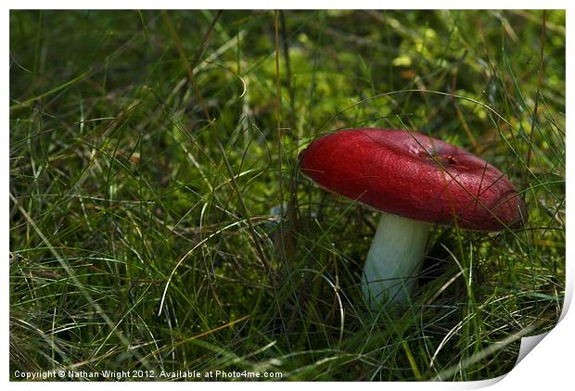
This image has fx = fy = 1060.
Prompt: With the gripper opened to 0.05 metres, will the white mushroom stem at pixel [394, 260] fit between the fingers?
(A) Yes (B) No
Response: (A) Yes

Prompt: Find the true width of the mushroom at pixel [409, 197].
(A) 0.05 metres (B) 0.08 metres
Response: (B) 0.08 metres

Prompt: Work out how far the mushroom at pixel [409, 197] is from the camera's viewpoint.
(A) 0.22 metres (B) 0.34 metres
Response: (B) 0.34 metres

